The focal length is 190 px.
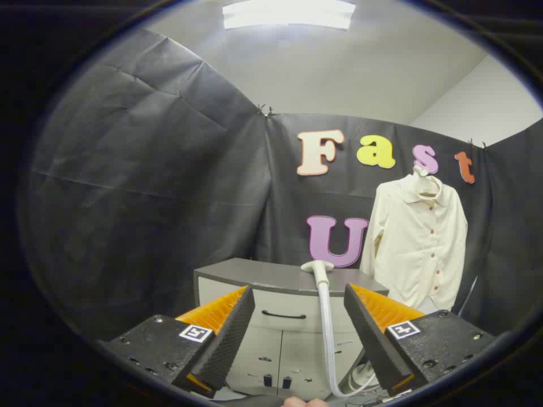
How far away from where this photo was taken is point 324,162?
0.955 metres

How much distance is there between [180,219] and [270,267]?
36.3 cm

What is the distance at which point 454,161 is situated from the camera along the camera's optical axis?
2.535 ft

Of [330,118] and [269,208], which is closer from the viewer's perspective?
[269,208]

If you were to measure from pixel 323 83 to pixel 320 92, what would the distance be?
0.170 m

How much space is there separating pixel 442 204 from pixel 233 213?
2.773ft

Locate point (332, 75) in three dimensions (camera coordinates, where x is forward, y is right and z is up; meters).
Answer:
(1.689, 0.653, 1.864)

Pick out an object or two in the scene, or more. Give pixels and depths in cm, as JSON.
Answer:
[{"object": "grey cabinet", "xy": [253, 272], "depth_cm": 51.6}, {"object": "cream button-up shirt", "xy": [417, 240], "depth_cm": 46.8}, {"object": "dark handle", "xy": [283, 314], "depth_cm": 37.6}]

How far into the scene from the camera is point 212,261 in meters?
0.657

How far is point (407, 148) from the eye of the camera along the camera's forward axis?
2.890 ft

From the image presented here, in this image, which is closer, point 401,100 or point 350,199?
point 350,199

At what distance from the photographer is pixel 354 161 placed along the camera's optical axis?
923 mm

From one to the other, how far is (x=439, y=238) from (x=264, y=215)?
77.2cm

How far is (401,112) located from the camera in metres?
2.017

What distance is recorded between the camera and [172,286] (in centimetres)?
50.4

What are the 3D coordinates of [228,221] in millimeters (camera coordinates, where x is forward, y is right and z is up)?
(744, -179, -81)

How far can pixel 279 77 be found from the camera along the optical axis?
1798 millimetres

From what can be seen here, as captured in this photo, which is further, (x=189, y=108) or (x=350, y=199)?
(x=350, y=199)
